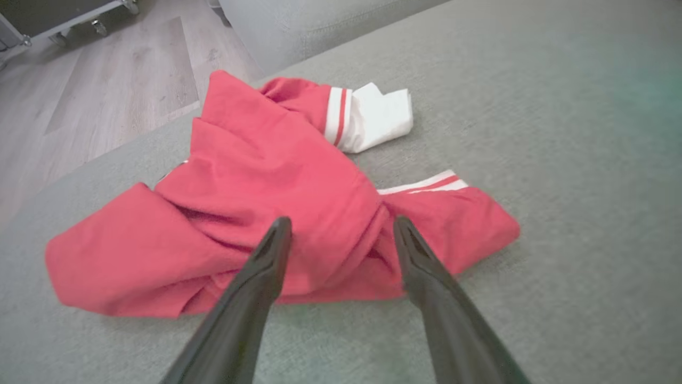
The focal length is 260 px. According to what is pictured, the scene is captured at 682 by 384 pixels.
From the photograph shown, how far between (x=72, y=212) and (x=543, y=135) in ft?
1.299

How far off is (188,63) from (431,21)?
4.288ft

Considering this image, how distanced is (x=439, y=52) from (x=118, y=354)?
346 millimetres

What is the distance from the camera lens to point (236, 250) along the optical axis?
0.400 feet

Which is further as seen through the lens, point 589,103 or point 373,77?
point 373,77

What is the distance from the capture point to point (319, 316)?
0.138m

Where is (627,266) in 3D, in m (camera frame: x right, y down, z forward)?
(0.149, 0.033, 0.128)

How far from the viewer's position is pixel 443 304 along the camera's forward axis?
0.067 meters

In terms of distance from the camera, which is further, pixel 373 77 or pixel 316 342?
pixel 373 77

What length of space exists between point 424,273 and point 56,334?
0.240 m

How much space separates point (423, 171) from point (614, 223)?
10.9 cm

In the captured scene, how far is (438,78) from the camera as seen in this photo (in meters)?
0.227

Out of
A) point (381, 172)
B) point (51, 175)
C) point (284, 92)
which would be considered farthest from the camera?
point (51, 175)

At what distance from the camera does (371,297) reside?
12.7cm

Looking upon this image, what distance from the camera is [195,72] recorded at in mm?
1145

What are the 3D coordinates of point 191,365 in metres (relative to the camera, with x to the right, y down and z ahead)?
(-0.033, 0.036, 0.056)

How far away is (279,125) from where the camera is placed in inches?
6.66

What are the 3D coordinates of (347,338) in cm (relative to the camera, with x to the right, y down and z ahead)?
(0.3, 6.8, 13.1)

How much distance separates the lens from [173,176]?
0.518 ft

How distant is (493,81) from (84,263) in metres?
0.310

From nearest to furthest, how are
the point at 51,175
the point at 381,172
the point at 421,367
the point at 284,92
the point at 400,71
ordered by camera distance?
the point at 421,367 → the point at 381,172 → the point at 284,92 → the point at 400,71 → the point at 51,175

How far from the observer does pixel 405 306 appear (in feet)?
0.439

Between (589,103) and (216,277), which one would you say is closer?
(216,277)
